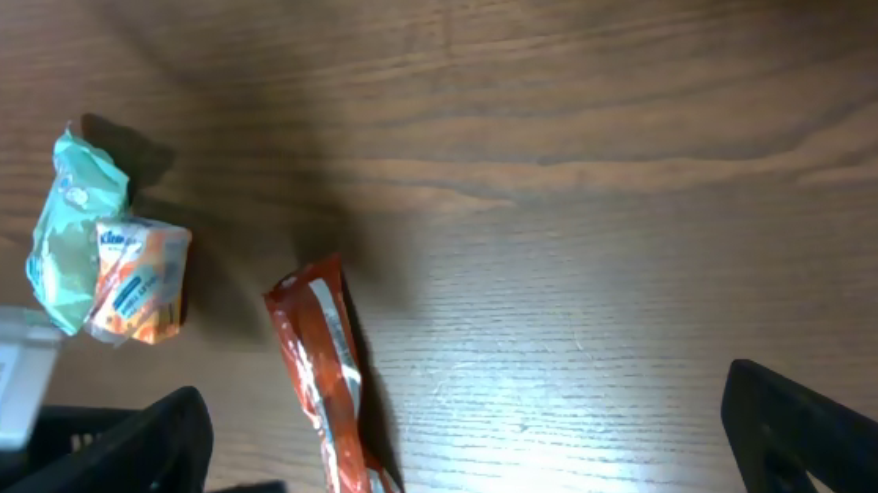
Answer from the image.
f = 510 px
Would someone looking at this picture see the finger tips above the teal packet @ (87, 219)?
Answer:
No.
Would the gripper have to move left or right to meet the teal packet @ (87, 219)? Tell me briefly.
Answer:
Going by the photo, left.
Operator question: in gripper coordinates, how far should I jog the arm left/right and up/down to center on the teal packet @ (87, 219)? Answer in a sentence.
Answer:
The in-plane displacement from the gripper axis to the teal packet @ (87, 219) amounts to 22.5 centimeters to the left and 5.2 centimeters down.
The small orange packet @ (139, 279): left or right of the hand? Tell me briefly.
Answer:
Left, as far as I can tell.
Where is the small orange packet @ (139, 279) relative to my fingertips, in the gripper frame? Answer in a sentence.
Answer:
It's 19.2 centimeters to the left, 8.5 centimeters down and 19.8 centimeters forward.
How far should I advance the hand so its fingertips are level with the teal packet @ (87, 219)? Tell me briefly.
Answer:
Approximately 21.3 centimeters.
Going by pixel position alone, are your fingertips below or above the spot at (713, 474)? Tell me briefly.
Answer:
In the photo, the fingertips are above the spot at (713, 474).
